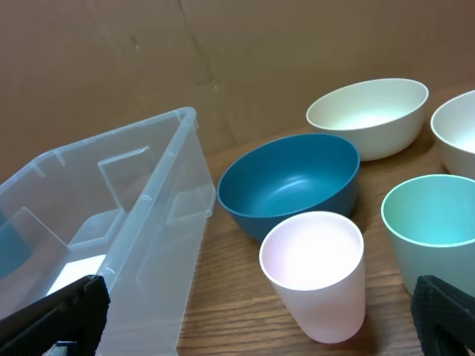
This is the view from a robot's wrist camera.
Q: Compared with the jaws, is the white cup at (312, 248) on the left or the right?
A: Right
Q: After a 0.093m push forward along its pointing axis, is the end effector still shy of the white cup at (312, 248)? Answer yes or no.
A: Yes
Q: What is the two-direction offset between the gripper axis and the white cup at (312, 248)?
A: Right by 0.045m; down by 0.091m
